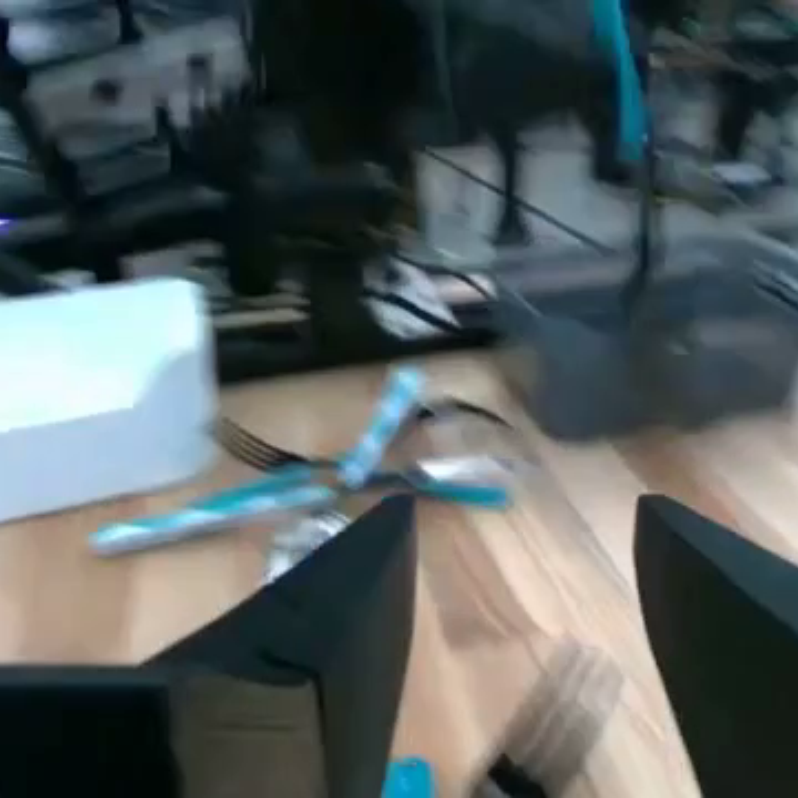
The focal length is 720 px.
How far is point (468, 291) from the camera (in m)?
0.630
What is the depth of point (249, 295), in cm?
60.6
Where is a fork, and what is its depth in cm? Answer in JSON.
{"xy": [557, 723], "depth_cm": 26.3}
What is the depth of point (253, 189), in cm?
46.7
